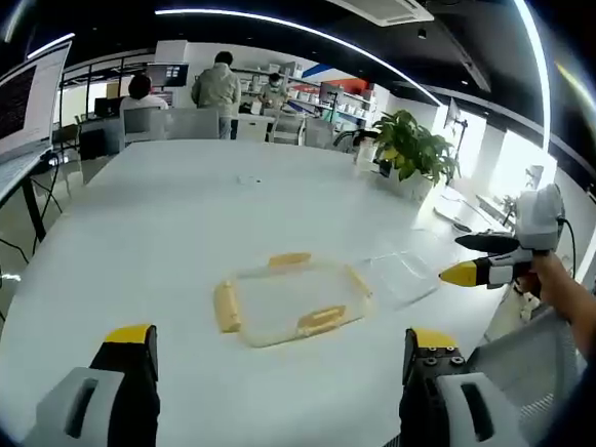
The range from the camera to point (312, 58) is 4.22 m.
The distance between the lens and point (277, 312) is 0.24 m.
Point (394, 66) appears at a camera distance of 3.86 m.
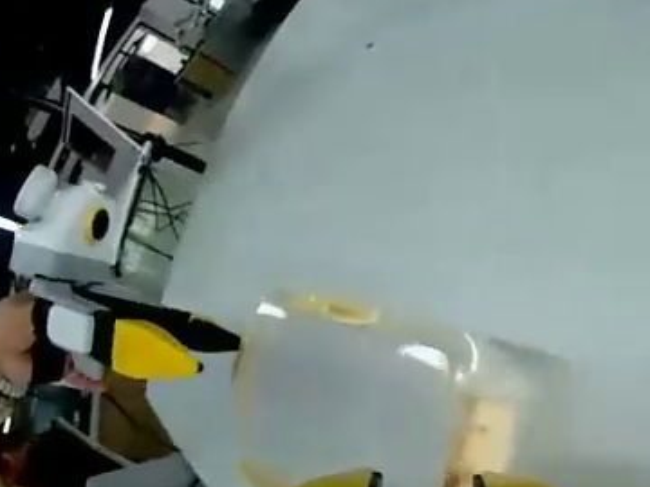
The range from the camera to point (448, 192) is 0.26 m.
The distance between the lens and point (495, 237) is 0.21 m.
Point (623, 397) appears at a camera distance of 0.12 m.
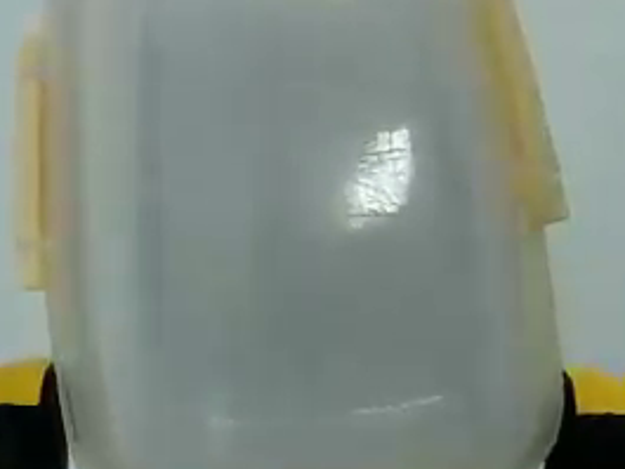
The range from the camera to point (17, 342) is 0.18 m.
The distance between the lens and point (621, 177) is 0.16 m.
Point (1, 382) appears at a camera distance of 0.09 m.
